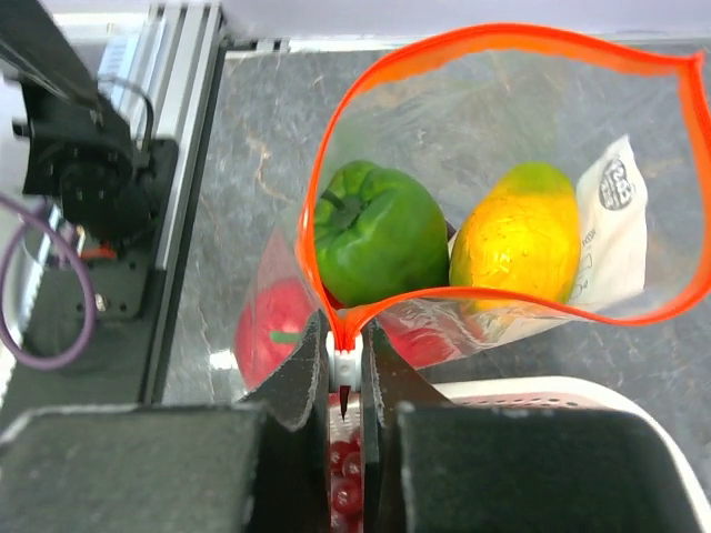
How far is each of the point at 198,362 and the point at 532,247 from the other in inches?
11.43

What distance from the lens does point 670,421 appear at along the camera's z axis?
339mm

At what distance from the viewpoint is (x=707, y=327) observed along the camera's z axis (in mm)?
368

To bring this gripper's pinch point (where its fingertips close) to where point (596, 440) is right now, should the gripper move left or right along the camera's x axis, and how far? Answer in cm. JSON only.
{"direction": "right", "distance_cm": 2.0}

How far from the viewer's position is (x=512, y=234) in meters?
0.203

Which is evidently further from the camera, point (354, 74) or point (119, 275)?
point (354, 74)

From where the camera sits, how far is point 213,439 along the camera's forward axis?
3.2cm

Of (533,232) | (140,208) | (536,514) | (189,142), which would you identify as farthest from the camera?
(189,142)

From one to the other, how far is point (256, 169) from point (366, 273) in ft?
0.931

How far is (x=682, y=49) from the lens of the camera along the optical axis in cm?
49.4

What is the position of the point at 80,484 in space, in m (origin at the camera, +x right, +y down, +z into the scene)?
(-0.019, 0.015, 0.030)

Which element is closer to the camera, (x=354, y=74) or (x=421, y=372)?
(x=421, y=372)

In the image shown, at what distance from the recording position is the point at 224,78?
0.500 metres

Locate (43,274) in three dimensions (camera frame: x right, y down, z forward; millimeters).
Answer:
(-290, 7, 402)

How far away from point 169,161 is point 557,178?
37.3cm

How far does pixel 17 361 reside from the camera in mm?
374

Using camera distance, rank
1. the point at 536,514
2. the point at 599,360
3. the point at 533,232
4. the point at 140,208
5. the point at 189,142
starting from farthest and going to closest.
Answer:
the point at 189,142 > the point at 140,208 > the point at 599,360 > the point at 533,232 > the point at 536,514

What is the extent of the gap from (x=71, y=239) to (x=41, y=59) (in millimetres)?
349

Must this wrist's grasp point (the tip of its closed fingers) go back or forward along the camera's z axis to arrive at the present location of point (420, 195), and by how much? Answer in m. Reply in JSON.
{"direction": "forward", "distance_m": 0.069}

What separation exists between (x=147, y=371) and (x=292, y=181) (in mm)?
222

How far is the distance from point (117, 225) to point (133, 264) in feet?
0.136

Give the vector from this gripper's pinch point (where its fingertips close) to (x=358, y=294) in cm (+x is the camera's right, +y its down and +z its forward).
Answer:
(0.4, -0.7, 6.4)

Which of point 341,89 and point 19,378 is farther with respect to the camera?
point 341,89

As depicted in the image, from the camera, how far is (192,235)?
1.378ft

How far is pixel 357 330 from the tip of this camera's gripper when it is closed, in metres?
0.033

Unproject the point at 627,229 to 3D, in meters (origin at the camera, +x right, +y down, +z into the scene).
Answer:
(0.127, -0.018, 0.200)

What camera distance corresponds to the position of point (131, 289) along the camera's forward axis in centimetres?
38.7
